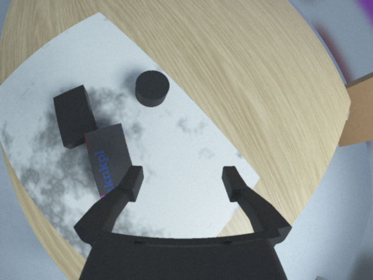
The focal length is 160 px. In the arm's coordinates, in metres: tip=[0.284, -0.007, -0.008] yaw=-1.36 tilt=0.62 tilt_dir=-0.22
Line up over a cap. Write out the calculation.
Cap: pixel (151, 88)
Going straight down, the gripper lands at: (165, 172)
Error right in the picture ≈ -0.024 m
Error up in the picture ≈ 0.094 m
Picture right, in the arm's axes = (cos(yaw), sin(yaw)) = (cos(-1.36), sin(-1.36)) = (0.209, -0.978)
Picture up, in the arm's axes = (-sin(yaw), cos(yaw)) = (0.978, 0.209)
Move = error right · picture right + error up · picture up = -0.024 · (0.209, -0.978) + 0.094 · (0.978, 0.209) = (0.087, 0.043) m
Goal = tip + move = (0.284, -0.007) + (0.087, 0.043) = (0.371, 0.036) m
Length of the move = √(0.087² + 0.043²) = 0.097 m
Already lined up (within 0.02 m)? 0.097 ≥ 0.02, so no
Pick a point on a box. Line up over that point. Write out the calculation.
Box: pixel (108, 156)
Going straight down, the gripper lands at: (165, 172)
Error right in the picture ≈ -0.063 m
Error up in the picture ≈ 0.012 m
Picture right, in the arm's axes = (cos(yaw), sin(yaw)) = (cos(-1.36), sin(-1.36)) = (0.209, -0.978)
Picture up, in the arm's axes = (-sin(yaw), cos(yaw)) = (0.978, 0.209)
Move = error right · picture right + error up · picture up = -0.063 · (0.209, -0.978) + 0.012 · (0.978, 0.209) = (-0.001, 0.064) m
Goal = tip + move = (0.284, -0.007) + (-0.001, 0.064) = (0.283, 0.057) m
Length of the move = √((-0.001)² + 0.064²) = 0.064 m
Already lined up (within 0.02 m)? 0.064 ≥ 0.02, so no
